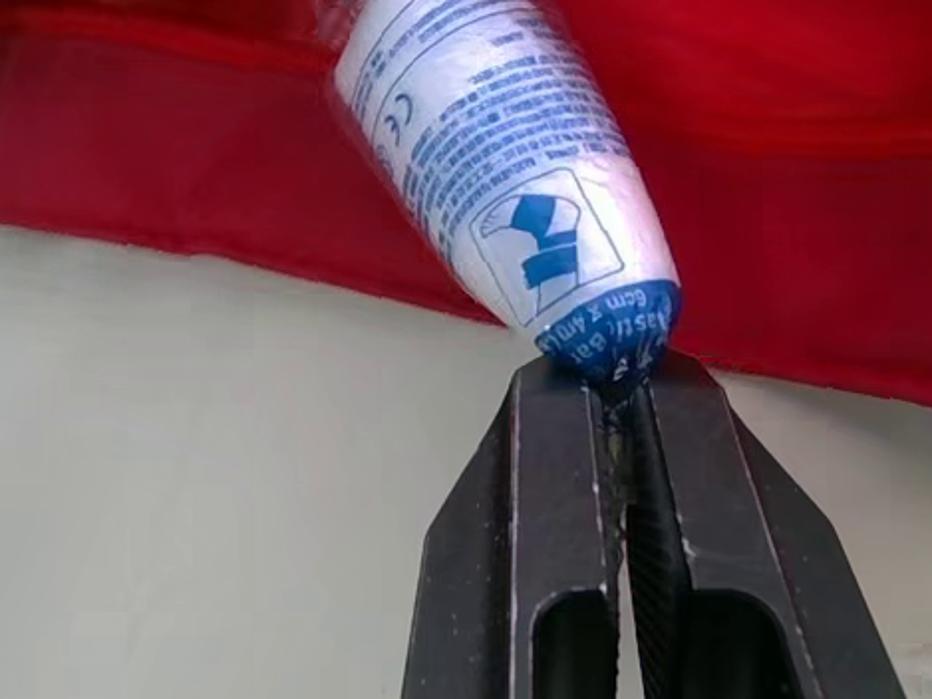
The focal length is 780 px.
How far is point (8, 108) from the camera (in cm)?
15.3
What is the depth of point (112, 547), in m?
0.14
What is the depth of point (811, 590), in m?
0.06
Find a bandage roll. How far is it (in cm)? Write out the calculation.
Pixel: (497, 147)
Edge pixels: (414, 219), (602, 100)
Size in the image = sqrt((602 - 414)^2 + (219 - 100)^2) = 222 px
Actual size ≈ 2.8 cm
Distance from the camera = focal length * actual size / size in the image = 780 * 2.8 / 222 = 9.8 cm
